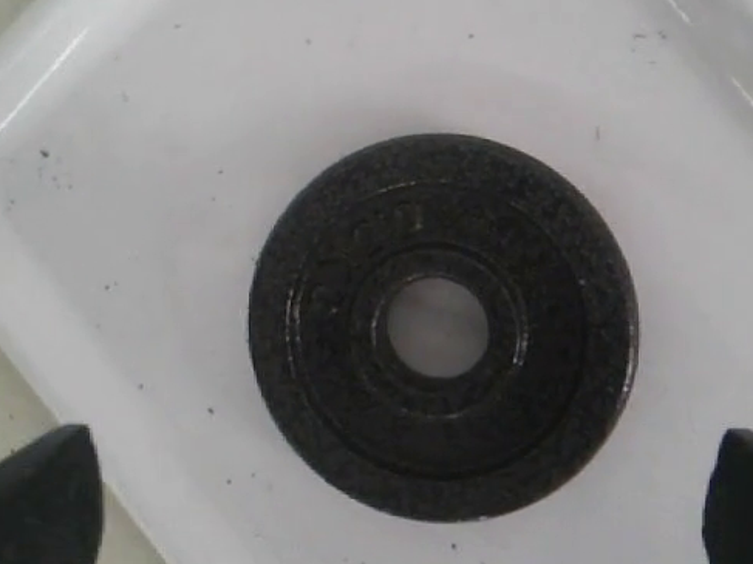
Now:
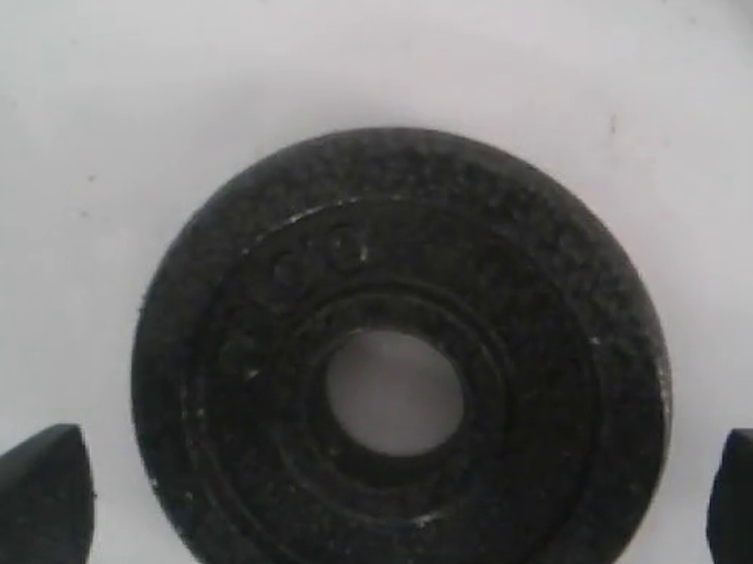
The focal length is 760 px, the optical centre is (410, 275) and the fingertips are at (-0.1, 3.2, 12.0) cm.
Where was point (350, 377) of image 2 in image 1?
[404, 319]
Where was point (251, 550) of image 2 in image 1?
[332, 439]
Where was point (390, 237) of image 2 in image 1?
[438, 210]
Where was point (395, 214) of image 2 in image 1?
[441, 193]
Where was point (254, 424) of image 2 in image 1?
[335, 348]
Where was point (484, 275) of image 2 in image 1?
[504, 237]
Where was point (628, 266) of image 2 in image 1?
[606, 230]
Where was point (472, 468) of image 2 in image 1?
[494, 377]
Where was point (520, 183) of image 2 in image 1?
[529, 171]
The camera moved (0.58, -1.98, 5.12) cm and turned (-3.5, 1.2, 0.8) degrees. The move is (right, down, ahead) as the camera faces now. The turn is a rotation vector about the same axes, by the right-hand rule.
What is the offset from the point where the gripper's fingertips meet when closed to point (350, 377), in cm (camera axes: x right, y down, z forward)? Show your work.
Match in image 1: (404, 319)
Lens distortion: small
With the camera's turn undone = (404, 319) rotated by (3.5, -1.2, -0.8) degrees = (388, 273)
Disparity in y = 273 - 377 = -104 px
Pixels from centre = 273 - 275 = -2 px
Depth = (focal length * move down - pixels from centre * move ahead) / disparity = (760 * (-1.98) - (-2) * 5.12) / (-104) = (-1504.8 - (-10.24)) / (-104) = -1494.56 / (-104) = 14.4 cm
Right of the camera = (x - centre x) * depth / focal length = (350 - 410) * 14.4 / 760 = -1.1 cm
Down from the camera = (y - centre y) * depth / focal length = (377 - 275) * 14.4 / 760 = 1.9 cm
From the fingertips = (right, down, depth) - fingertips = (-1.1, 1.9, 14.4) - (-0.1, 3.2, 12.0) = (-1.0, -1.3, 2.4) cm
Is that point where the fingertips would close? no
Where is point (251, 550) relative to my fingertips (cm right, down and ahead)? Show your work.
Match in image 1: (332, 439)
Lens distortion: small
With the camera's turn undone = (332, 439) rotated by (3.5, -1.2, -0.8) degrees = (319, 392)
Disparity in y = 392 - 550 = -158 px
Pixels from centre = 392 - 275 = 117 px
Depth = (focal length * move down - pixels from centre * move ahead) / disparity = (760 * (-1.98) - 117 * 5.12) / (-158) = (-1504.8 - 599.04) / (-158) = -2103.84 / (-158) = 13.3 cm
Right of the camera = (x - centre x) * depth / focal length = (251 - 410) * 13.3 / 760 = -2.8 cm
Down from the camera = (y - centre y) * depth / focal length = (550 - 275) * 13.3 / 760 = 4.8 cm
From the fingertips = (right, down, depth) - fingertips = (-2.8, 4.8, 13.3) - (-0.1, 3.2, 12.0) = (-2.7, 1.6, 1.3) cm
Is that point where the fingertips would close? no
